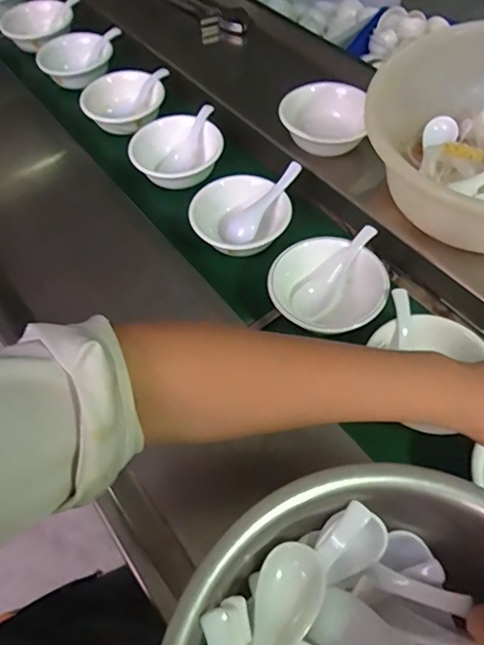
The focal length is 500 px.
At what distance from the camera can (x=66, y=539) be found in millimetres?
1230

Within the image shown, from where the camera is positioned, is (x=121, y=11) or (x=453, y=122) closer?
(x=453, y=122)

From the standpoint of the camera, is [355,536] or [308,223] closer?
[355,536]

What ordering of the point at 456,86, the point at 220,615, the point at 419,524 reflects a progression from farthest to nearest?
the point at 456,86 > the point at 419,524 > the point at 220,615

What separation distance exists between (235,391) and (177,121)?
48.7cm

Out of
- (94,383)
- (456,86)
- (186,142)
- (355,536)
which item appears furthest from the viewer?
(186,142)

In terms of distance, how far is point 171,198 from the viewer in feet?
2.069

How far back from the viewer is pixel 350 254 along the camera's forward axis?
0.510 m

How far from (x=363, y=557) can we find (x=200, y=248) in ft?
1.307

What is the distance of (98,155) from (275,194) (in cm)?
27.7

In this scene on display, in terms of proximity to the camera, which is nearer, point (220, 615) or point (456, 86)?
point (220, 615)

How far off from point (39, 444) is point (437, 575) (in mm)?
260

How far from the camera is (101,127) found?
0.680m

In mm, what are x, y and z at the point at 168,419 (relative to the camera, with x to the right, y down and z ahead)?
(-41, 54, 278)

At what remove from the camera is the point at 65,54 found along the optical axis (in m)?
0.768

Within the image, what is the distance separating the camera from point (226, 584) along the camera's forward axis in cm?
27.1

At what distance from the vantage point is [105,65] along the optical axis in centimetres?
76.2

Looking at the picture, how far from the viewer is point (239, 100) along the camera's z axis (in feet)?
2.513

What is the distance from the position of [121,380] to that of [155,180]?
422mm

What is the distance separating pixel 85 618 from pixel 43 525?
2.967 feet

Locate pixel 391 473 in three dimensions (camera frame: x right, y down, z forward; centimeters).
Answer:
(9.0, 9.0, 29.9)

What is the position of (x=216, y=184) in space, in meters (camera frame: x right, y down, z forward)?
(-0.028, -0.155, 0.561)

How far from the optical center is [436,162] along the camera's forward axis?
546mm
